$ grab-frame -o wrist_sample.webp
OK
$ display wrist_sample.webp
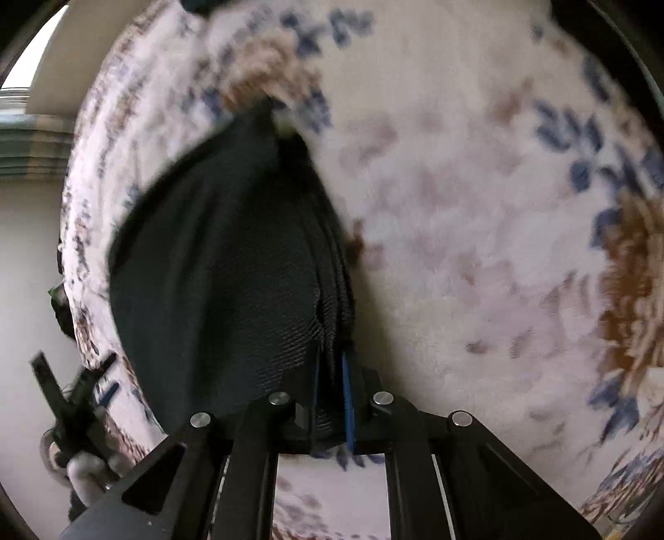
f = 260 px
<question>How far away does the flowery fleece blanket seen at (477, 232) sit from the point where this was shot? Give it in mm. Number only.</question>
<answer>128</answer>
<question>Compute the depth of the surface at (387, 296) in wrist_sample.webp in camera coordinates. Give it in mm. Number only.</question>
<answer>152</answer>
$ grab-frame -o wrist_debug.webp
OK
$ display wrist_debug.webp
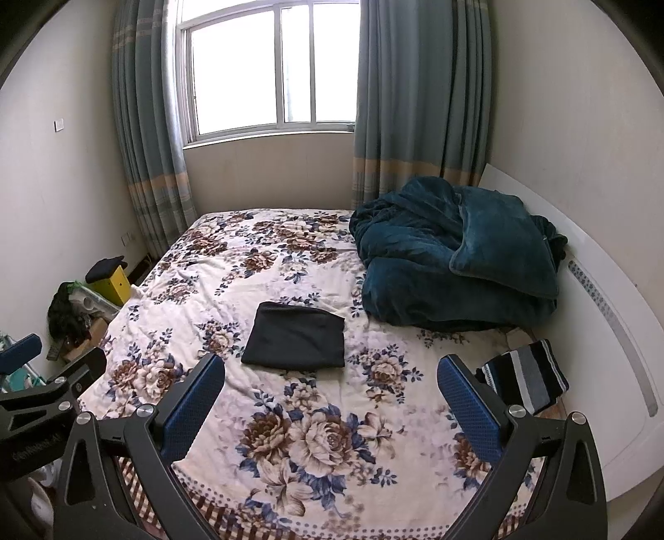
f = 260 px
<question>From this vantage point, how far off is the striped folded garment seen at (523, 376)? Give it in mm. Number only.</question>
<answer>554</answer>
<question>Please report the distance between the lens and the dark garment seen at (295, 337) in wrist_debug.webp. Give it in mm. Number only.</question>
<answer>789</answer>
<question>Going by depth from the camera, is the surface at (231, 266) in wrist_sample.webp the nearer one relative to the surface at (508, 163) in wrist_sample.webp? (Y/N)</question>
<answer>N</answer>
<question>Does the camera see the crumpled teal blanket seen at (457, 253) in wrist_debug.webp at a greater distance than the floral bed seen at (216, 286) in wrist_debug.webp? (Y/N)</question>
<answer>N</answer>
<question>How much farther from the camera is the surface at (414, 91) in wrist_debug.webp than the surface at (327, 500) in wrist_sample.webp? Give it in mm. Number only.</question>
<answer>879</answer>
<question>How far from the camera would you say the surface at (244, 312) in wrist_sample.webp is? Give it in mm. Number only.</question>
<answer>162</answer>
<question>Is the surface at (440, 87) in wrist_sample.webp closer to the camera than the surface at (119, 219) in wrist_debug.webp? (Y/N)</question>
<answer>Y</answer>
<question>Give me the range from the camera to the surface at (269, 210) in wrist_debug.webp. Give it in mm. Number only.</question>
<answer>1491</answer>
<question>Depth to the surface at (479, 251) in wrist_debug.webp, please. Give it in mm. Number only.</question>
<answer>661</answer>
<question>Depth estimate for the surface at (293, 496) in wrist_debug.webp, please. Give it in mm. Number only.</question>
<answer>428</answer>
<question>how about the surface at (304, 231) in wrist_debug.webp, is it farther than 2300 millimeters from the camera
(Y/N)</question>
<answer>N</answer>
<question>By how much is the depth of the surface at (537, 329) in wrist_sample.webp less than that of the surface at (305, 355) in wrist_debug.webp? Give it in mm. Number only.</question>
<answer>623</answer>
